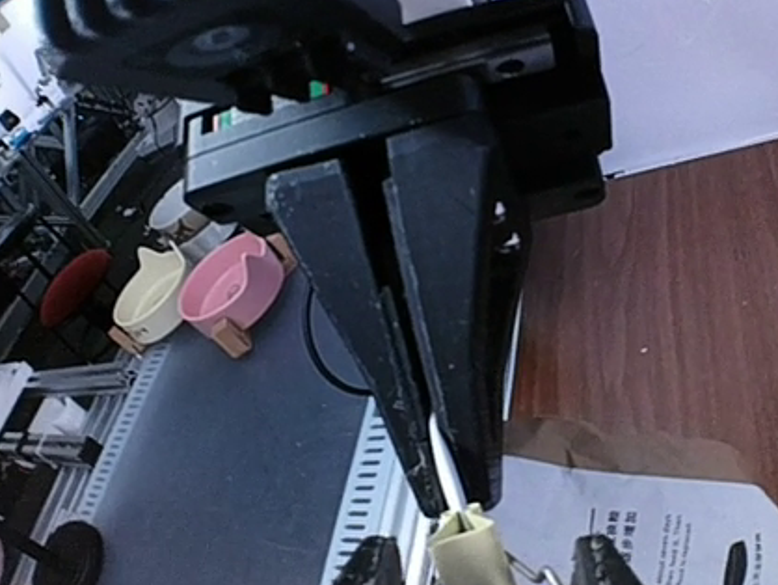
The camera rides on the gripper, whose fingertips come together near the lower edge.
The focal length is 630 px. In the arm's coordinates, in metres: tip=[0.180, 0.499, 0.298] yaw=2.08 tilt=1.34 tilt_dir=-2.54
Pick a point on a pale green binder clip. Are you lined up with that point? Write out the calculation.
Pale green binder clip: pixel (486, 584)
Spot straight below the gripper: (499, 574)
Error right in the picture ≈ -0.002 m
Error up in the picture ≈ -0.001 m
Picture right, in the arm's axes = (cos(yaw), sin(yaw)) = (cos(2.08), sin(2.08)) = (-0.487, 0.873)
Picture up, in the arm's axes = (-sin(yaw), cos(yaw)) = (-0.873, -0.487)
Move = error right × picture right + error up × picture up = -0.002 × (-0.487, 0.873) + (-0.001) × (-0.873, -0.487) = (0.002, -0.001) m
Goal = tip + move = (0.180, 0.499) + (0.002, -0.001) = (0.182, 0.498) m
Length of the move = √(0.002² + (-0.001)²) = 0.002 m
Lined up (within 0.02 m)? 0.002 < 0.02, so yes
